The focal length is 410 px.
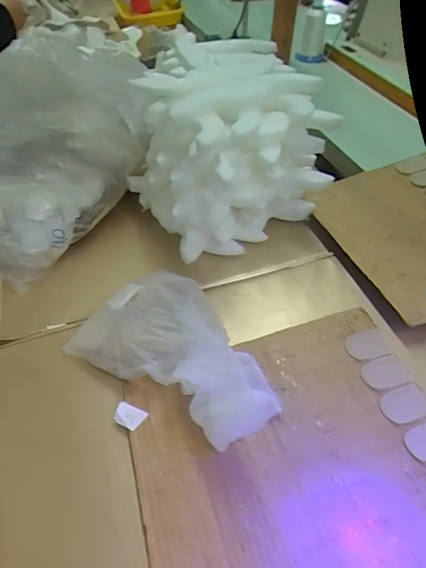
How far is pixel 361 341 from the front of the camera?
44.4cm

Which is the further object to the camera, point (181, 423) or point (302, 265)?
point (302, 265)

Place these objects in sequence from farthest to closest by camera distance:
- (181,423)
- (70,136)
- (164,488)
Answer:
(70,136) → (181,423) → (164,488)

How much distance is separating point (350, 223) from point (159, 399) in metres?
0.35

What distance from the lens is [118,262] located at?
56.4cm

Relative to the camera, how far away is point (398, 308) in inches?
18.31

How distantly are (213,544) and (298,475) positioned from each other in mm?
91

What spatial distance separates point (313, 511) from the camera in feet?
1.11

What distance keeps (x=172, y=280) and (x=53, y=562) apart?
28.1 centimetres

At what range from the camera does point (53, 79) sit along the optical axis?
47.2 centimetres

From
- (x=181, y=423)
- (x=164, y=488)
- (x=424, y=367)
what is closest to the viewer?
(x=164, y=488)

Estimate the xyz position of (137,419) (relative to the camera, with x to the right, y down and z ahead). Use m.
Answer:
(-0.073, 0.131, 0.391)

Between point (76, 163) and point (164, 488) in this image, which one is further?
point (76, 163)

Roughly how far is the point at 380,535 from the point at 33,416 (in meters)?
0.33

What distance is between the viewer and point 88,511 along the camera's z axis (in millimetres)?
356

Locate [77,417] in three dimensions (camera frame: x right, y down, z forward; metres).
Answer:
(-0.135, 0.133, 0.404)

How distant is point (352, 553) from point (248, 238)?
14.68 inches

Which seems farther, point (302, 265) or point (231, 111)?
point (302, 265)

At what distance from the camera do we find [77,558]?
332mm

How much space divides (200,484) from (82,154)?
428 millimetres

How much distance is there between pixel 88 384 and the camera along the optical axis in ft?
1.39

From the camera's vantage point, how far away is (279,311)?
48.4 centimetres

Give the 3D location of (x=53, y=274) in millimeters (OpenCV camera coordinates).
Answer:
(-212, -13, 539)
